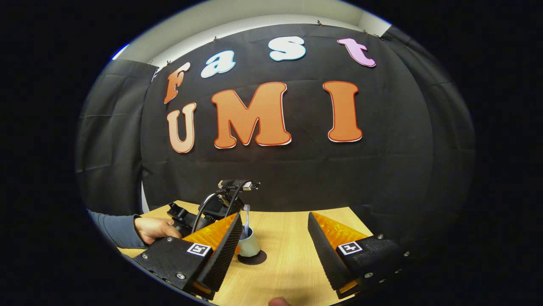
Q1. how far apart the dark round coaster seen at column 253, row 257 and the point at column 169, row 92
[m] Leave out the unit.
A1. 1.21

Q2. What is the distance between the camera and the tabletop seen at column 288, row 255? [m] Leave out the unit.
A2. 0.32

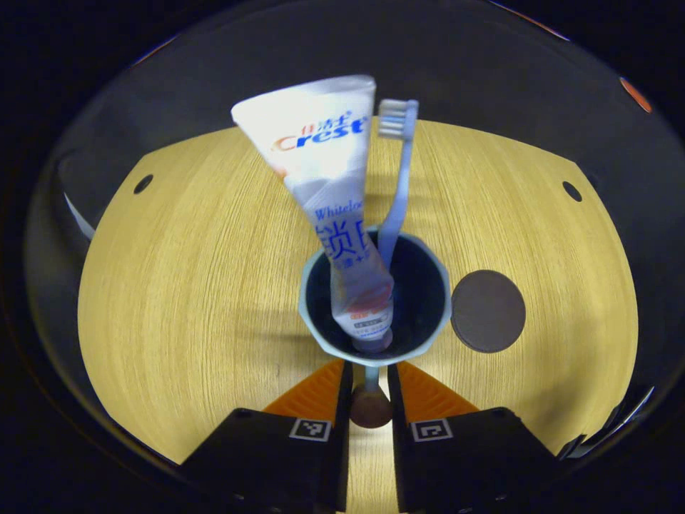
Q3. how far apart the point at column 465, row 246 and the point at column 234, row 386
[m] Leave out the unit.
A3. 0.31

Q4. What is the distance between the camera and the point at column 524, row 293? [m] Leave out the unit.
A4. 0.21

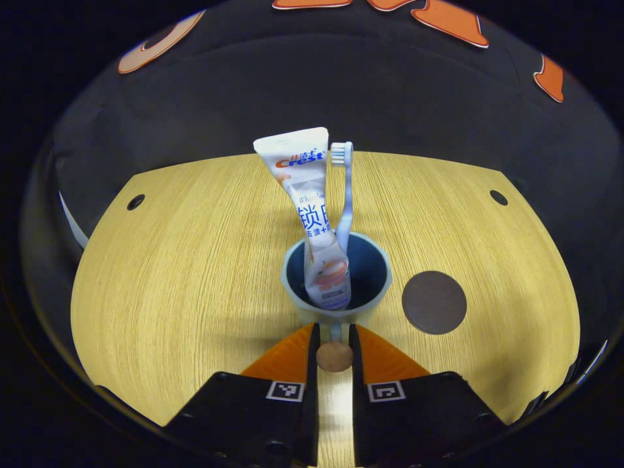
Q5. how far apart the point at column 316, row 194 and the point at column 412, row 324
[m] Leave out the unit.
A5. 0.21

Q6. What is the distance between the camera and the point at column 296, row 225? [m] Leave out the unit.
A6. 0.33

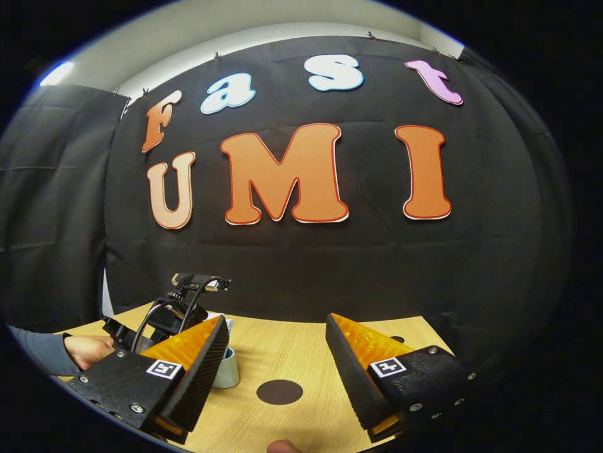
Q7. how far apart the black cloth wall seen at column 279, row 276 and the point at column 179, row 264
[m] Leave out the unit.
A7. 0.43

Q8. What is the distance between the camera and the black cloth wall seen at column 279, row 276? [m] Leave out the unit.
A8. 0.60

